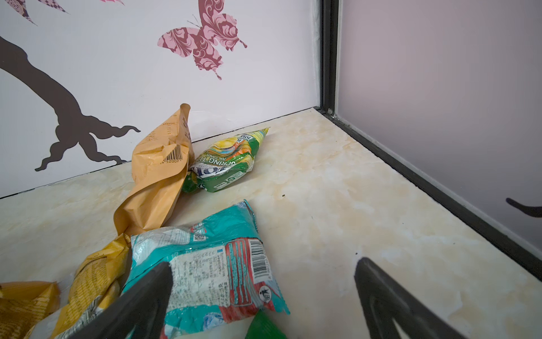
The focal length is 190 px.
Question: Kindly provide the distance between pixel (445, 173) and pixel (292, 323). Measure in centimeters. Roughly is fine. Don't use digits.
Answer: Twenty-nine centimetres.

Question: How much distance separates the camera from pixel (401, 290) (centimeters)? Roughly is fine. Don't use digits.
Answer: Seven centimetres.

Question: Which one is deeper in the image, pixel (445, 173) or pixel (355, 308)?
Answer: Pixel (445, 173).

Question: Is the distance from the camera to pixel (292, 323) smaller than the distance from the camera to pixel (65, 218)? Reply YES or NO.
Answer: YES.

